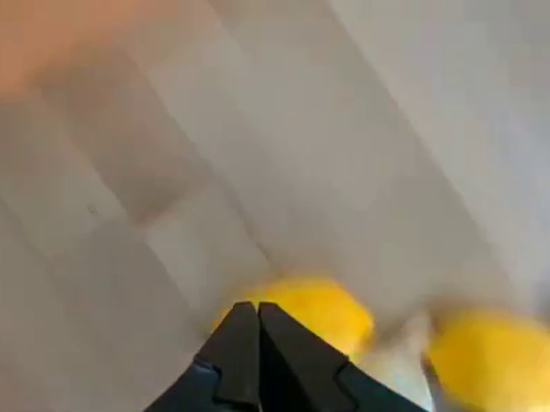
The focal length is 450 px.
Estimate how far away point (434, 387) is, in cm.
22.6
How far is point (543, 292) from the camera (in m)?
0.226
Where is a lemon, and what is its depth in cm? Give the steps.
Position in the image: (312, 309)
Endpoints: (273, 281), (372, 335)
Apparent span = √((372 - 273)² + (335 - 281)²) = 113 px
Real span ≈ 5.4 cm
Distance from the camera = focal length × real span / apparent span = 450 × 5.4 / 113 = 21.5 cm
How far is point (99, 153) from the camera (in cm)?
22.4
